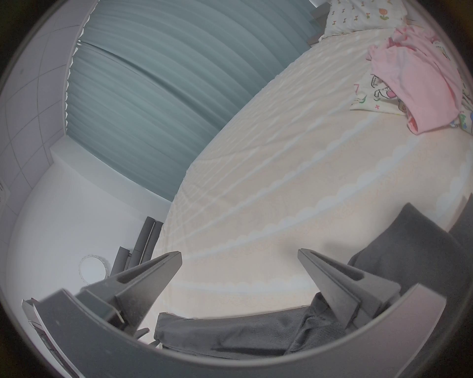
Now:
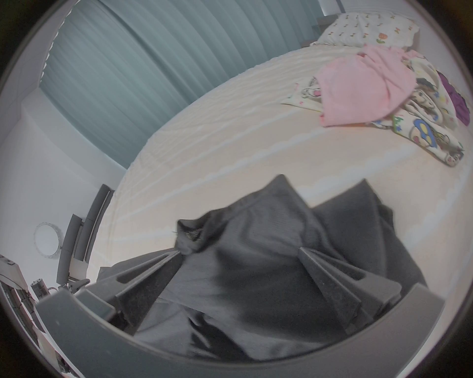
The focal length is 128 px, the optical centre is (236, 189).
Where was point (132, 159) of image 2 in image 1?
[175, 191]
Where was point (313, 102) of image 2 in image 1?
[388, 104]
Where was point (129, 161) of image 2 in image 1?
[172, 193]
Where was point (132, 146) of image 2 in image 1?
[170, 178]
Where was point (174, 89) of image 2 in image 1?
[201, 118]
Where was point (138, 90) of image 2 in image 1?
[167, 125]
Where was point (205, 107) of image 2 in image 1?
[245, 128]
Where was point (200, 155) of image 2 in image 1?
[275, 185]
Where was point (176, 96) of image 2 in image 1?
[204, 125]
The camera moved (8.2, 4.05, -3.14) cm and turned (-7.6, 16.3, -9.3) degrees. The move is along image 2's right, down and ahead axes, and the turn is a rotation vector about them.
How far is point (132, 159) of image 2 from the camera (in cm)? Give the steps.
In image 1: (175, 191)
Lens distortion: too large to triangulate
Estimated depth ≈ 171.4 cm
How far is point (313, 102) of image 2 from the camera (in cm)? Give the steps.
In image 1: (388, 104)
Lens distortion: too large to triangulate
Estimated depth ≈ 16.3 cm
